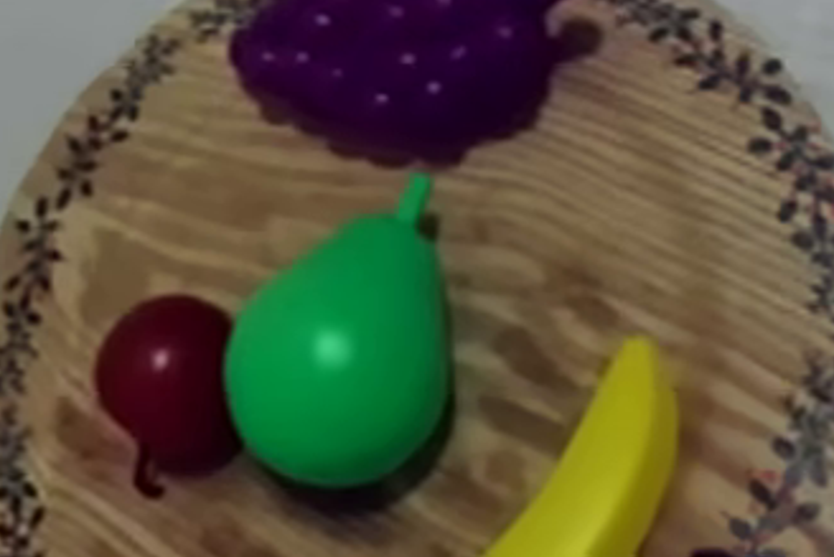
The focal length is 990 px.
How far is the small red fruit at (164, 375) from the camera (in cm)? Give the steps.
Real size ~ 5.7 cm
Endpoints: (158, 299), (172, 474)
Size in pixels = sqrt((172 - 158)**2 + (474 - 299)**2) = 176 px
Depth = focal length * real size / size in pixels = 990 * 5.7 / 176 = 32.1 cm
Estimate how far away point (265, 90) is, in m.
0.355
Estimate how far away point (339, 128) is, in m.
0.345
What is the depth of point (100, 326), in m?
0.368
